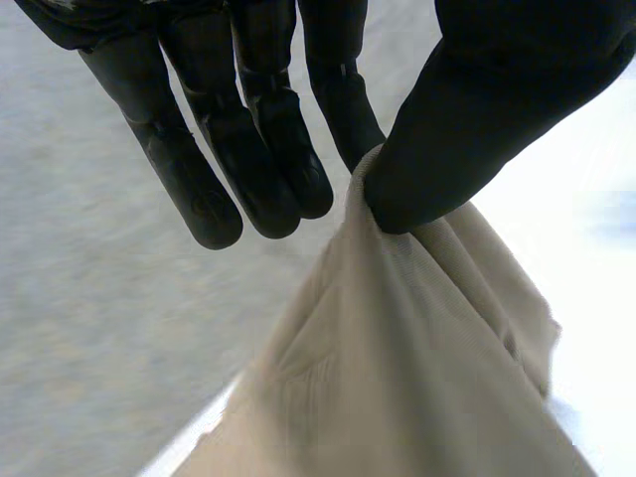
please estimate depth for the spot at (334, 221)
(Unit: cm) 67.0
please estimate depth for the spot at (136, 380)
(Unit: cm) 53.4
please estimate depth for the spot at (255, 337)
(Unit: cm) 60.6
